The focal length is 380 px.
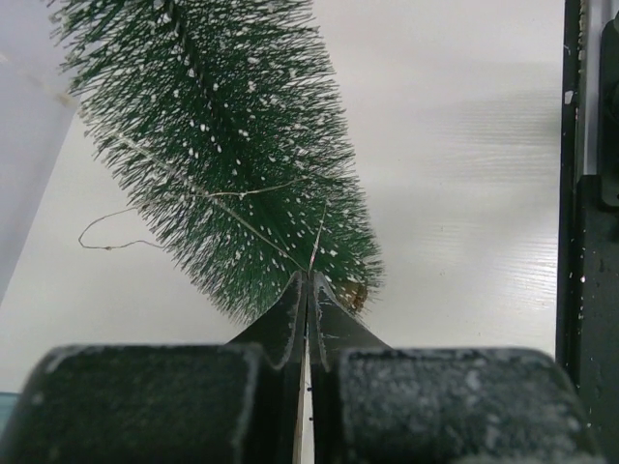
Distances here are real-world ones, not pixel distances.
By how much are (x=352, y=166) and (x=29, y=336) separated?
496 millimetres

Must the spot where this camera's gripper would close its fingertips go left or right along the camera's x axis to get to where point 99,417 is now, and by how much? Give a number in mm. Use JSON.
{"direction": "left", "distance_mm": 16}

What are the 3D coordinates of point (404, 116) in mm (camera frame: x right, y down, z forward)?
(105, -135, 429)

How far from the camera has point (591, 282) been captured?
0.32m

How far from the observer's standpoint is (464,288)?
14.07 inches

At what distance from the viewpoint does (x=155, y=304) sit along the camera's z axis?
1.522 ft

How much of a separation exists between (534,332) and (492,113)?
22.5 centimetres

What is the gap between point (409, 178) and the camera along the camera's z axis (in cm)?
40.6

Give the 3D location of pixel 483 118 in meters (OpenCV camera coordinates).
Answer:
(0.181, -0.124, 0.400)

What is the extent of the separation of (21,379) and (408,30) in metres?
0.68

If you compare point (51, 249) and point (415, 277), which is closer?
point (415, 277)

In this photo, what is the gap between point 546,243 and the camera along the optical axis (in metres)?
0.35

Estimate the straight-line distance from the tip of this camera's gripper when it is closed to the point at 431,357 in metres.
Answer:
0.12

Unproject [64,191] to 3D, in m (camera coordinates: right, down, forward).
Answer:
(-0.384, -0.067, 0.578)

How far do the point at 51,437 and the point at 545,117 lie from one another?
1.495 ft

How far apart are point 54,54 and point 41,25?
0.04 meters

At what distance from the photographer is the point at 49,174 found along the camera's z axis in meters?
0.60

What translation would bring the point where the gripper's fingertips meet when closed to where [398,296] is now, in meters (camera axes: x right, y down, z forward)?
(0.087, 0.043, 0.225)

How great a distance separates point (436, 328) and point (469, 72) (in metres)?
0.28

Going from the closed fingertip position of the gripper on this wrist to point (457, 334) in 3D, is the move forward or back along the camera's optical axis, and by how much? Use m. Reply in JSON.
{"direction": "forward", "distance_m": 0.198}

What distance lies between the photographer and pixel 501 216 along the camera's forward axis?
1.200 ft

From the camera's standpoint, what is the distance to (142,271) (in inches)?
19.10

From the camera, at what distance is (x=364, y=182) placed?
421 mm

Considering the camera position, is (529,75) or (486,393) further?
(529,75)

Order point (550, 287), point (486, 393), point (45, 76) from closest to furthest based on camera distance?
point (486, 393) < point (550, 287) < point (45, 76)

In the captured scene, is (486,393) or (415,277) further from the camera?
(415,277)

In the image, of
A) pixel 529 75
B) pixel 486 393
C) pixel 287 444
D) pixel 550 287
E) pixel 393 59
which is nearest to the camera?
pixel 486 393
